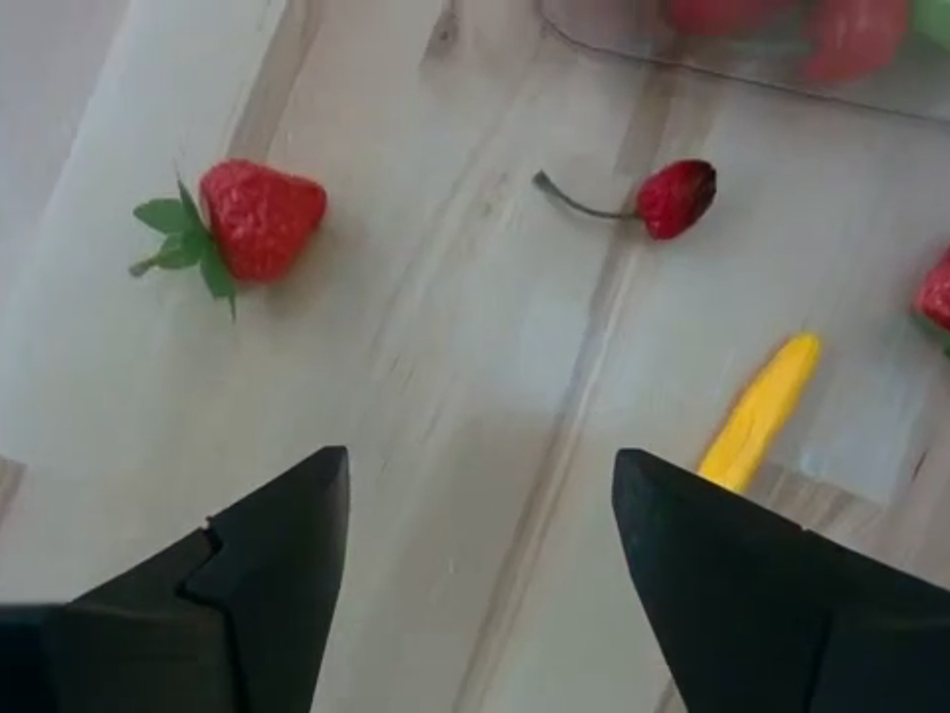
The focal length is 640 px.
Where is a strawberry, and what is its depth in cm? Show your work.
Location: (857, 28)
Edges: (812, 41), (901, 41)
Size in the image = 901 - 812 = 89 px
True size ≈ 2.3 cm
Distance from the camera = focal length * true size / size in the image = 640 * 2.3 / 89 = 16.5 cm
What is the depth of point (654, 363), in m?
0.19
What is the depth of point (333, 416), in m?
0.19
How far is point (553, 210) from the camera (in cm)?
18.9
